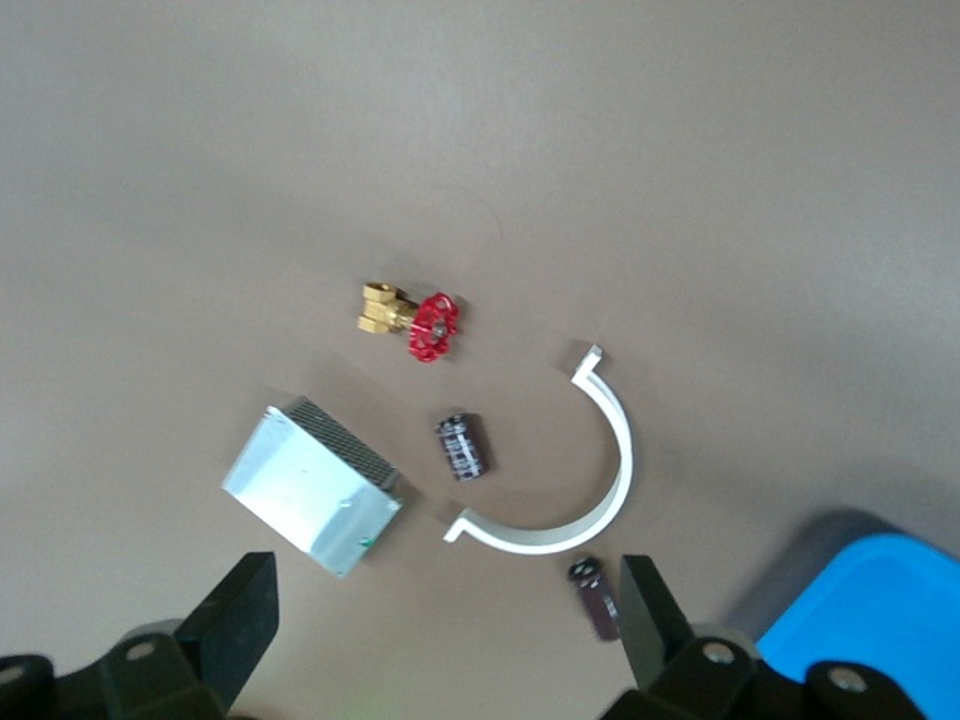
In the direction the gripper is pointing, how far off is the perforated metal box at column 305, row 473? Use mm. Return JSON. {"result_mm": 303}
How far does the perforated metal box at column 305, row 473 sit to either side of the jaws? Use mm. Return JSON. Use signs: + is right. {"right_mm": -136}
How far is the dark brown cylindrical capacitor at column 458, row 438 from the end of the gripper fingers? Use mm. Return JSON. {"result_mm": 281}
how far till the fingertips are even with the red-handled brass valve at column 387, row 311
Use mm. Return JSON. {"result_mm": 275}
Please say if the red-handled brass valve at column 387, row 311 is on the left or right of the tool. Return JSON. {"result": "left"}
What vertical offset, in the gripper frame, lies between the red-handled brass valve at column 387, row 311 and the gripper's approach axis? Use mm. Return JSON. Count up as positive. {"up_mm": 79}
